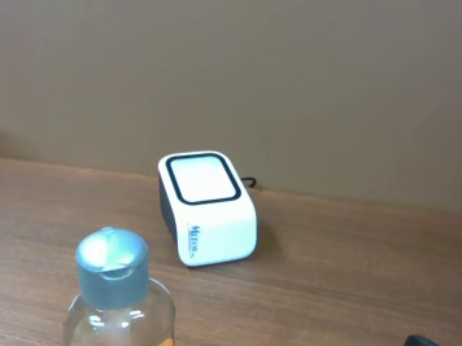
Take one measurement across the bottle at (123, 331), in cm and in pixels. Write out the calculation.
Physical size ≈ 5.2 cm
Edges: (63, 332), (172, 331)
Size in pixels = √((172 − 63)² + (332 − 331)²) = 109 px
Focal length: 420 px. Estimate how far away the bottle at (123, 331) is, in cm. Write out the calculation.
Depth = focal length × physical size ÷ size in pixels = 420 × 5.2 ÷ 109 = 20.0 cm
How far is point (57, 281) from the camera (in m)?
0.427
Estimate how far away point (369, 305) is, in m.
0.399
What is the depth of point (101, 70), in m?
0.629
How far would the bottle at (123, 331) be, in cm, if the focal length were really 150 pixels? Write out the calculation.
Depth = focal length × physical size ÷ size in pixels = 150 × 5.2 ÷ 109 = 7.2 cm
